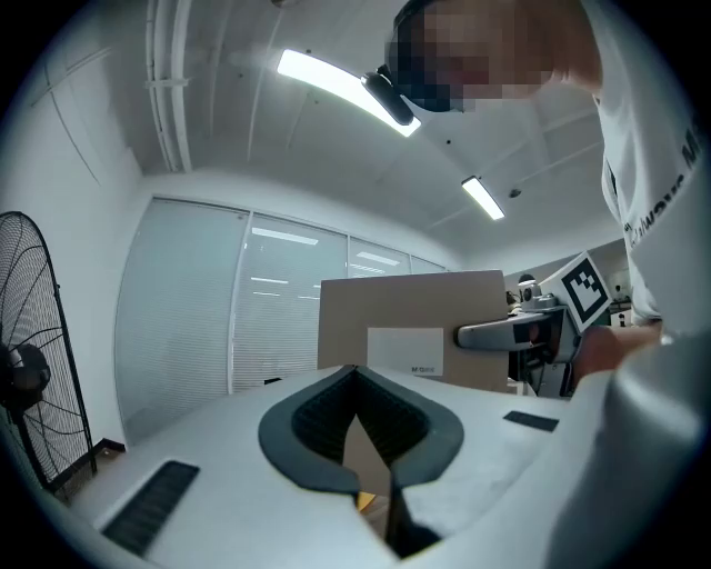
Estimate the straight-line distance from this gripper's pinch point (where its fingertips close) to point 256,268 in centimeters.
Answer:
162.4

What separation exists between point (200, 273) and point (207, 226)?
0.474 m

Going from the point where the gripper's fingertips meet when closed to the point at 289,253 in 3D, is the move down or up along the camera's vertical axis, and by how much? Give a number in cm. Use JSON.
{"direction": "up", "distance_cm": 35.3}

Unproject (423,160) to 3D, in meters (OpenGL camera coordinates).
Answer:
(1.123, 2.051, -2.323)

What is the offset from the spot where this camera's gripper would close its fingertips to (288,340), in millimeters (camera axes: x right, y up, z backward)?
(-634, -476, -1324)

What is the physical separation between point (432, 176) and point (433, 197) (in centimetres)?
53.9

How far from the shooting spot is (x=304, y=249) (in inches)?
68.34

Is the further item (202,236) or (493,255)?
(493,255)

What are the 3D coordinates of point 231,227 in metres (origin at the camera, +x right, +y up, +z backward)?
(-1.212, 0.544, -1.365)

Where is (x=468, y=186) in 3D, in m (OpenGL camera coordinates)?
(1.496, 1.302, -1.817)

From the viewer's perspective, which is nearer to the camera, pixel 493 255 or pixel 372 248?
pixel 372 248

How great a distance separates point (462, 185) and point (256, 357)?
305.6 cm

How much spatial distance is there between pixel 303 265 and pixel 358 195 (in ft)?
4.840

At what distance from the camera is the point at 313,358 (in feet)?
4.975

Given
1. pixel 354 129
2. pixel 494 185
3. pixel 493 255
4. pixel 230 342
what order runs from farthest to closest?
pixel 493 255 → pixel 494 185 → pixel 354 129 → pixel 230 342

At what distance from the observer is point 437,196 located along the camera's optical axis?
3028 millimetres

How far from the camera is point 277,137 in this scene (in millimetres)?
1759

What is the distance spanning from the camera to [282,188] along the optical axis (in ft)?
5.732

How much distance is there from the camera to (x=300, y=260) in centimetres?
167.7

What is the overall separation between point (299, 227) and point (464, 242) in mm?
4319

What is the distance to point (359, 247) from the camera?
7.084ft

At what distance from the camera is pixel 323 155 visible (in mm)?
2226

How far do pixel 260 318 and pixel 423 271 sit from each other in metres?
2.570

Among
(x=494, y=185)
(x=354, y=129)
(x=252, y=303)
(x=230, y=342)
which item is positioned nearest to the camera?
(x=230, y=342)

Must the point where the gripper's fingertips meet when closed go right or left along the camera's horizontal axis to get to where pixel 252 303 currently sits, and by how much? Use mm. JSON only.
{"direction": "left", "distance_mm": 926}

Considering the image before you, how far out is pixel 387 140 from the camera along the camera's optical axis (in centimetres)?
204.3
